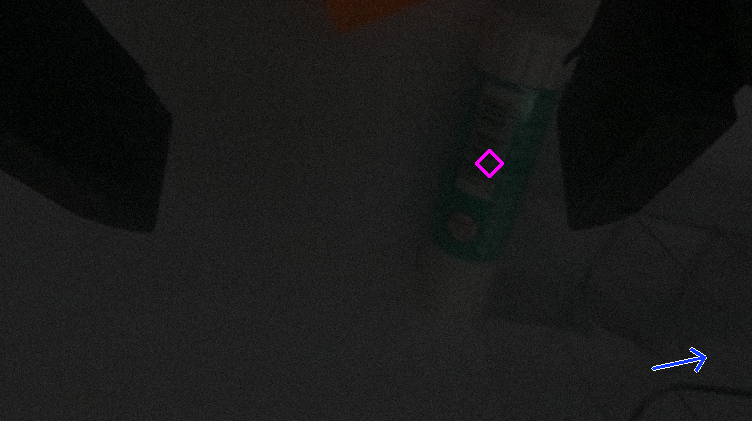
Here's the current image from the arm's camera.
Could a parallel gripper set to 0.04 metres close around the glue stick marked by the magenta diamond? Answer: yes
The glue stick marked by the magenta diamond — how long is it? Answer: 0.10 metres
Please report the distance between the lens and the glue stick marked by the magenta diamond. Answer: 0.16 metres
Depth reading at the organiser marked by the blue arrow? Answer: 0.13 metres
